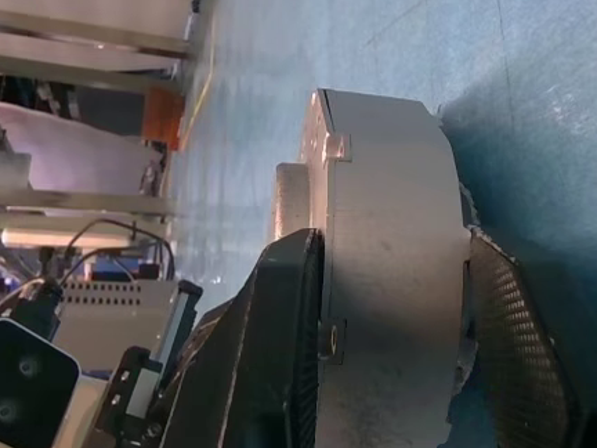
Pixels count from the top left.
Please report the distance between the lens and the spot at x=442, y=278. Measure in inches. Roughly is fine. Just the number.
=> 4
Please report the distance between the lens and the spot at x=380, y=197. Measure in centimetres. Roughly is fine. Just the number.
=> 10
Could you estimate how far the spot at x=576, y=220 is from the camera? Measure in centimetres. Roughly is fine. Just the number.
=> 10
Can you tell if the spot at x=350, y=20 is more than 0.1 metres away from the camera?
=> Yes.
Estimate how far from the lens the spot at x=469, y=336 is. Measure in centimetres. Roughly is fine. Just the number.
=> 10
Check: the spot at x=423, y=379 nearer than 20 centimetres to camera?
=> Yes.
